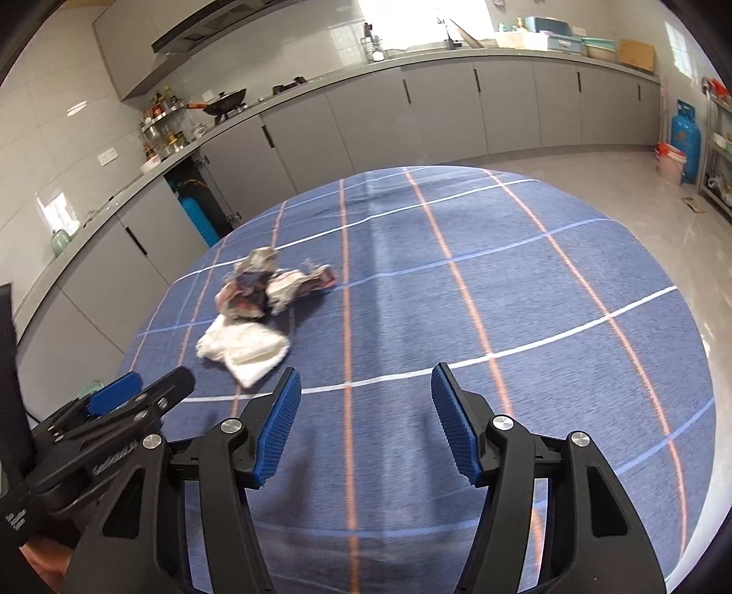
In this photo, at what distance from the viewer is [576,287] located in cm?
15.9

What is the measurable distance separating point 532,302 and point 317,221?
25.2 centimetres

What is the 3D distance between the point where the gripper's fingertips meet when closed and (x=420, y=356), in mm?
57

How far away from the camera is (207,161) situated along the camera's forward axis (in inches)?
54.91

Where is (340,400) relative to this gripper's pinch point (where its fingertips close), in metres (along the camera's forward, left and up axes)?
(0.040, 0.015, -0.026)

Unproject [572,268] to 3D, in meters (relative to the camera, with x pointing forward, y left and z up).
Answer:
(0.169, -0.159, 0.024)

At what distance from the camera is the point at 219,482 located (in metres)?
0.052

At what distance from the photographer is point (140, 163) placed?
135.6 centimetres

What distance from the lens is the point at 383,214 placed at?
11.67 inches

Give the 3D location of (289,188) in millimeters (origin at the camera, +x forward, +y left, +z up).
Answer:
(1611, 446, 690)

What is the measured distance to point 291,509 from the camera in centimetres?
12.5

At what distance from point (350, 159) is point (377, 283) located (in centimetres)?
152.2

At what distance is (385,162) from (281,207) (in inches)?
53.49

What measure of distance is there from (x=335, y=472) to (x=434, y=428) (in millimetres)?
60

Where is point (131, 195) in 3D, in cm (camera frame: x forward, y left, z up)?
(81.0, 94.4, 43.0)

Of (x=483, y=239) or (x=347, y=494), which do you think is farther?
(x=483, y=239)

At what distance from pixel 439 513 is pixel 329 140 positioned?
1.674 metres

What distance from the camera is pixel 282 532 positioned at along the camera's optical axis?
0.377 ft

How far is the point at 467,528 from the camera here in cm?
9.4

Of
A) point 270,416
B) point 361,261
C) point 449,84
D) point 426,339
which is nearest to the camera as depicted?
point 270,416

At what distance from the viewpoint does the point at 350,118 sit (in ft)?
4.345

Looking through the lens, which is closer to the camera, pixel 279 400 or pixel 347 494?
pixel 279 400

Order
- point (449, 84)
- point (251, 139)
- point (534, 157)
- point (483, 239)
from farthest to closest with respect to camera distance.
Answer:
point (534, 157) > point (251, 139) > point (449, 84) > point (483, 239)

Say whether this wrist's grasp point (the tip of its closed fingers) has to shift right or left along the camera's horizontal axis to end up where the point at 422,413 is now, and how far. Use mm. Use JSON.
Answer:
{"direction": "right", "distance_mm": 33}

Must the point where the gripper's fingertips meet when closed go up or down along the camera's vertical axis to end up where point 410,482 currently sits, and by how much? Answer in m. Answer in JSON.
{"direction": "down", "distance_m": 0.056}

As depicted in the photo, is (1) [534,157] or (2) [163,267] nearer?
(2) [163,267]

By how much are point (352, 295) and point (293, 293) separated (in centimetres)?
4.9
